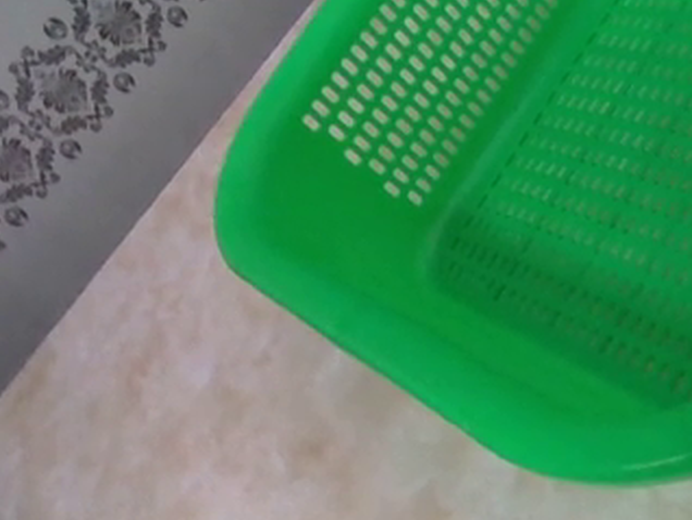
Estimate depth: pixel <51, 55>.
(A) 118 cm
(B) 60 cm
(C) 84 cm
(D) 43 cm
B
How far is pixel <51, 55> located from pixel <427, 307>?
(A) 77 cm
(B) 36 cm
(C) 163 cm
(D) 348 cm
B
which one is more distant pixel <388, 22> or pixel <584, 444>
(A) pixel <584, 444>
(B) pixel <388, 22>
B
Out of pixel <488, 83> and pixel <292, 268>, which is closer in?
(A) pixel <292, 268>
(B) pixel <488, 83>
A
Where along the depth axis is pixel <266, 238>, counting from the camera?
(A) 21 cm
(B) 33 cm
B
